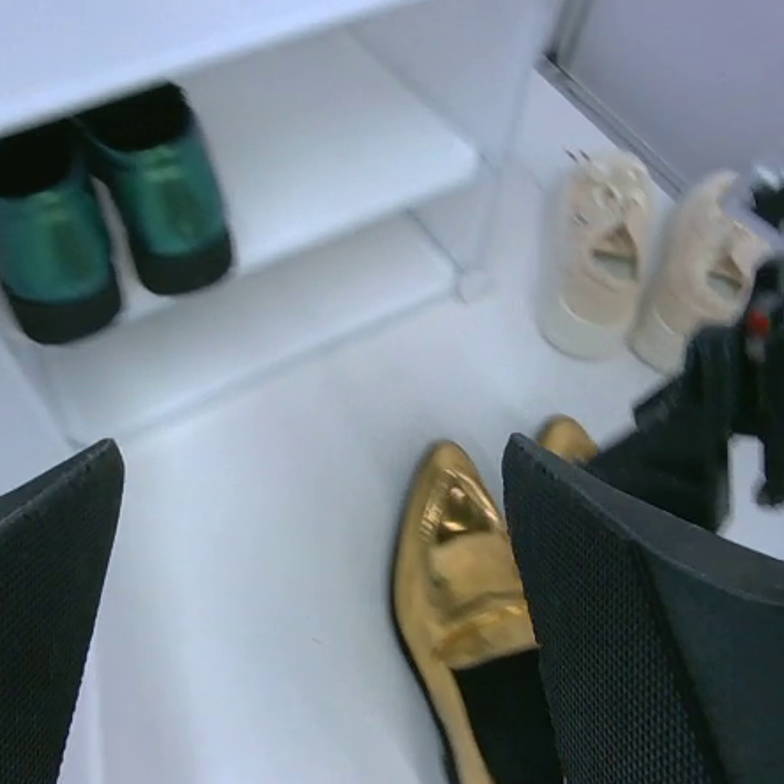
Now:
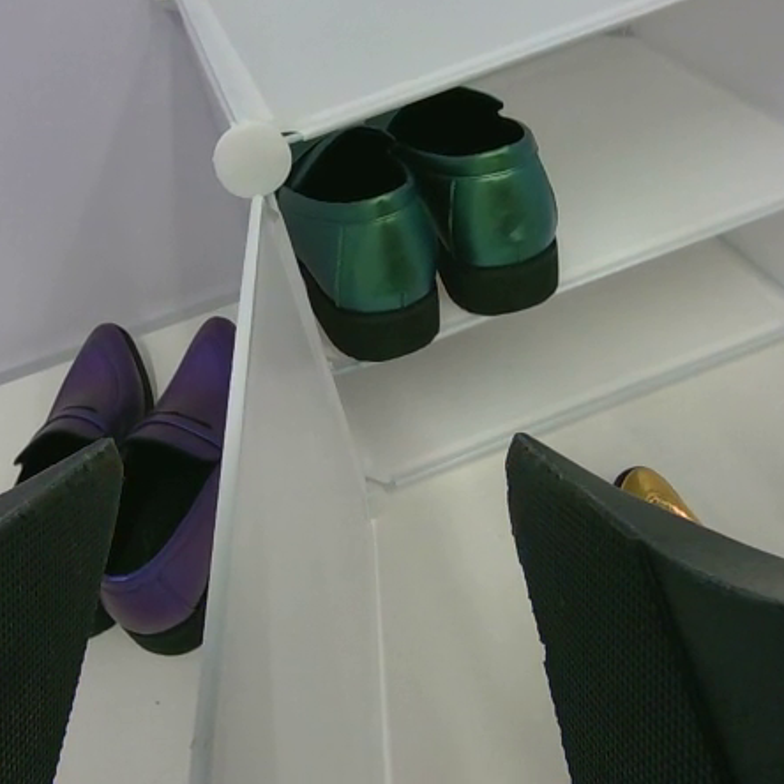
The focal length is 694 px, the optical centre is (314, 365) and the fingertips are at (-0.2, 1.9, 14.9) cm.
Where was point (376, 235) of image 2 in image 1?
[44, 230]
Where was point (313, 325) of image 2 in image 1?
out of view
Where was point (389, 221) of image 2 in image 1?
[55, 217]
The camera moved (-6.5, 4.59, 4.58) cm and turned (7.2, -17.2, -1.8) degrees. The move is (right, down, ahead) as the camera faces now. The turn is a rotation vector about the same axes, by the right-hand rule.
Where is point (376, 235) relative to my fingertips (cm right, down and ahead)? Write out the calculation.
Match in image 1: (44, 230)
Lens distortion: small
With the camera's turn undone = (44, 230) rotated by (-7.2, 17.2, 1.8) degrees = (270, 321)
Disparity in x = 270 - 376 = -106 px
Pixels from centre = 270 - 314 = -44 px
Depth = (focal length * move right - pixels from centre * move ahead) / disparity = (694 * (-6.5) - (-44) * 4.58) / (-106) = (-4511 - (-201.52)) / (-106) = -4309.48 / (-106) = 40.7 cm
Right of the camera = (x - centre x) * depth / focal length = (376 - 314) * 40.7 / 694 = 3.6 cm
Down from the camera = (y - centre y) * depth / focal length = (235 - 365) * 40.7 / 694 = -7.6 cm
From the fingertips = (right, down, depth) - fingertips = (3.6, -7.6, 40.7) - (-0.2, 1.9, 14.9) = (3.8, -9.5, 25.8) cm
Between the fingers? no
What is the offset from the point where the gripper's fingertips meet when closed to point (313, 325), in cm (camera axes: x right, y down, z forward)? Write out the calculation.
Match in image 1: out of view, so can't triangulate
Depth ~ 39.4 cm
Right of the camera = (x - centre x) * depth / focal length = (313 - 314) * 39.4 / 694 = -0.1 cm
Down from the camera = (y - centre y) * depth / focal length = (325 - 365) * 39.4 / 694 = -2.3 cm
From the fingertips = (right, down, depth) - fingertips = (-0.1, -2.3, 39.4) - (-0.2, 1.9, 14.9) = (0.1, -4.2, 24.5) cm
Between the fingers? no
